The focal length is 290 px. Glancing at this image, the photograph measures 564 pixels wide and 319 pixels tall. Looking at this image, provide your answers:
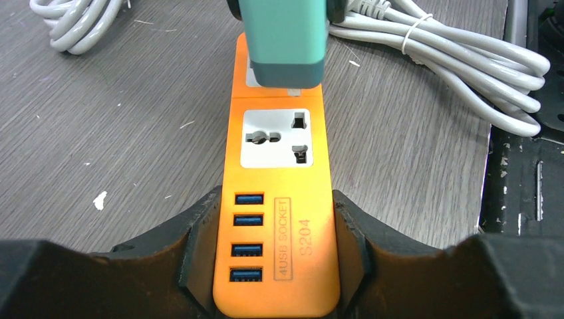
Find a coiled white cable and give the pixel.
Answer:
(459, 60)

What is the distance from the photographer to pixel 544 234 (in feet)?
0.478

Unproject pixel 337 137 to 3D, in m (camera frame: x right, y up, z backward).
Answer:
(0.034, 0.014, -0.175)

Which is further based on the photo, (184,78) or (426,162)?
(184,78)

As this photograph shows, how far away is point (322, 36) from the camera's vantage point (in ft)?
0.303

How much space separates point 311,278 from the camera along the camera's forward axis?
0.108 metres

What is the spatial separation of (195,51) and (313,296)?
186 millimetres

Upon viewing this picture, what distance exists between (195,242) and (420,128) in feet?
0.498

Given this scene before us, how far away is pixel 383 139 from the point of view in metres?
0.175

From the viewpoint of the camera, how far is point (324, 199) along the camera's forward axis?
12.3 cm

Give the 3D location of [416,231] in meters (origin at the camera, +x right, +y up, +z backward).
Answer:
(0.069, -0.036, -0.147)

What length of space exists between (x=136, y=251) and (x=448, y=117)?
0.620ft

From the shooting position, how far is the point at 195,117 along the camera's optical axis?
0.183m

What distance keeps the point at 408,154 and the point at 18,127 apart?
0.242 metres

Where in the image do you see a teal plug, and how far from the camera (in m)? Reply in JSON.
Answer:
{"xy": [284, 40], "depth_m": 0.092}

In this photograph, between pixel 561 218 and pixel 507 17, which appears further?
pixel 507 17

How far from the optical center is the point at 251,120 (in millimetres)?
140

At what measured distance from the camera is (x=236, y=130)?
13.9 cm

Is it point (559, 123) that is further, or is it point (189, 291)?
point (559, 123)
